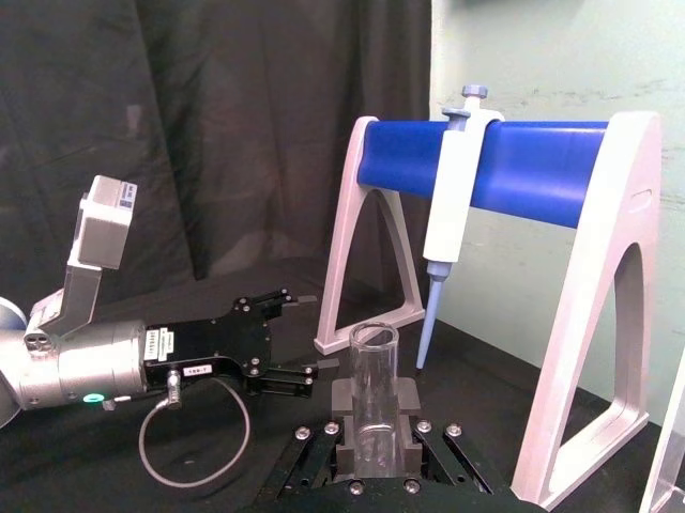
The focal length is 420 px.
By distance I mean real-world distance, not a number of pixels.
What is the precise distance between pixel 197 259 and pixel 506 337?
2.081 feet

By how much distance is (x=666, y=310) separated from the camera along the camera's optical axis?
616mm

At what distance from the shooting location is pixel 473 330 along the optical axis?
0.937 m

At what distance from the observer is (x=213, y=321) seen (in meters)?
0.356

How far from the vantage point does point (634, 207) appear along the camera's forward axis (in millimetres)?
257

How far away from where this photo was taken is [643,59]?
0.558 metres

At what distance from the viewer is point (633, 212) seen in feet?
0.847

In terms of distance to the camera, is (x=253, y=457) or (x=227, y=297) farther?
(x=227, y=297)

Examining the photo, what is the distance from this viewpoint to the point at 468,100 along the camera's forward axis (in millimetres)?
320

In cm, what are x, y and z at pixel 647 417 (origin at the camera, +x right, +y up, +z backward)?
(27.0, -14.2, -37.0)

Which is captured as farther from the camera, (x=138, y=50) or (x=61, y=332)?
(x=138, y=50)

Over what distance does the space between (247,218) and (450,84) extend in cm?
46.8

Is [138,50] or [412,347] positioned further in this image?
[138,50]

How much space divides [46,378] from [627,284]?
0.418 meters

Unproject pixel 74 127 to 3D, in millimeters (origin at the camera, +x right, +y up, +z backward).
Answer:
(-378, 184, -590)

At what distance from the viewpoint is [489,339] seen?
90.7 centimetres

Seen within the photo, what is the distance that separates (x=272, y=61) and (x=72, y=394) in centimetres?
61.1
